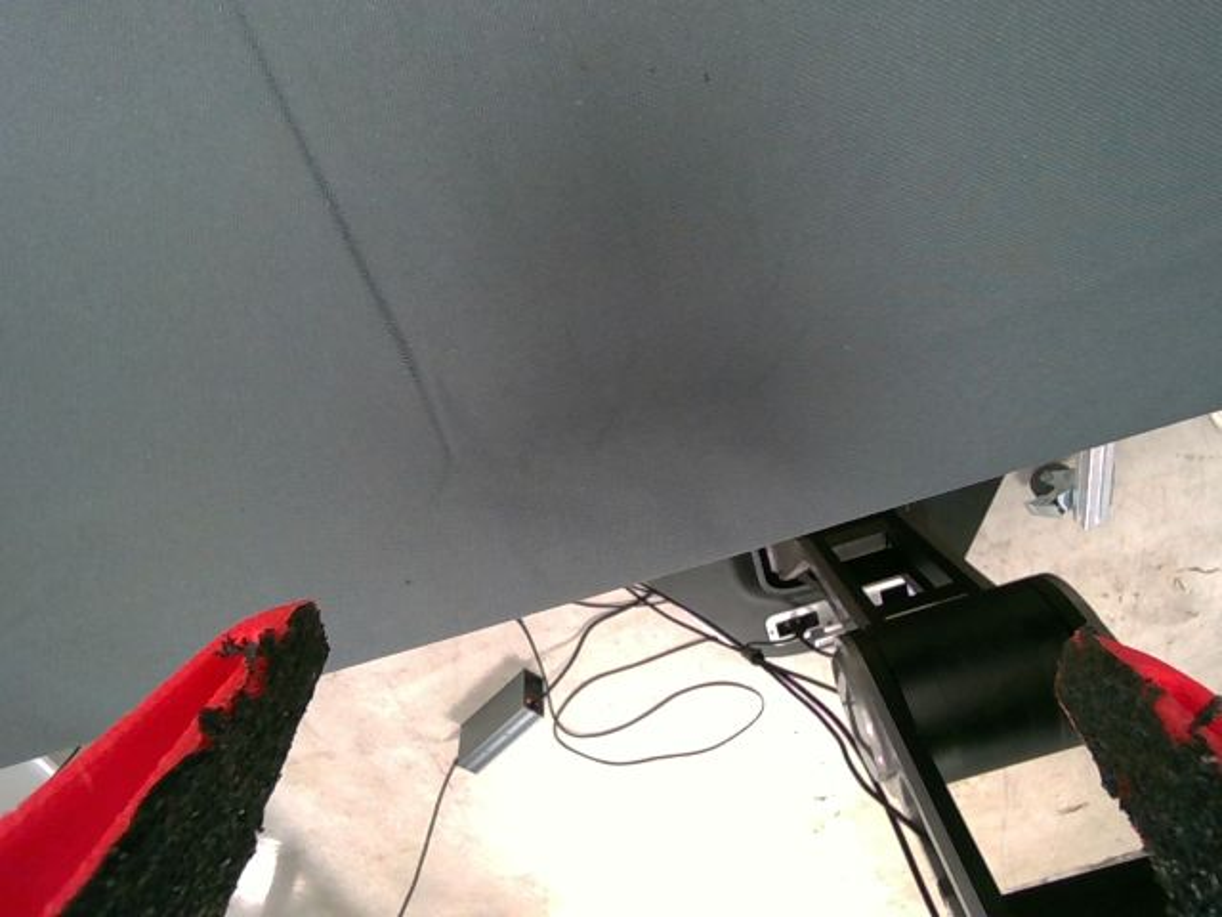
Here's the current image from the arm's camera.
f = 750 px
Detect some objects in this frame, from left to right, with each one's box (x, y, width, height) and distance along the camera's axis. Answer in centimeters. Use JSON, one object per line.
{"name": "gray power adapter", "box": [456, 669, 88, 103], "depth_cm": 149.7}
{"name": "black metal machine", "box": [769, 512, 396, 405], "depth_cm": 52.6}
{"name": "silver metal bracket", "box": [1027, 443, 88, 88], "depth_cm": 129.8}

